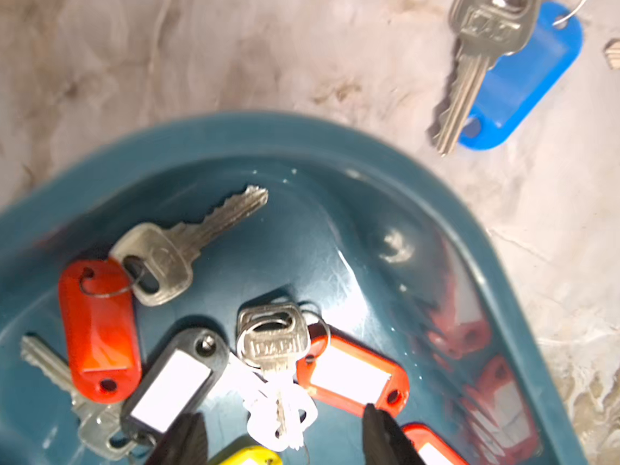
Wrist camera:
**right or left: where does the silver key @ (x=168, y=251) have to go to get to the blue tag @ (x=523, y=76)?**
Right.

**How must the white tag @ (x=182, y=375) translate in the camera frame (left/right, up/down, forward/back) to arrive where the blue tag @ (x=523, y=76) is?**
108mm right, 90mm up, 7mm back.

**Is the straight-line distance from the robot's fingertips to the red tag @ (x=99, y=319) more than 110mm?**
No.

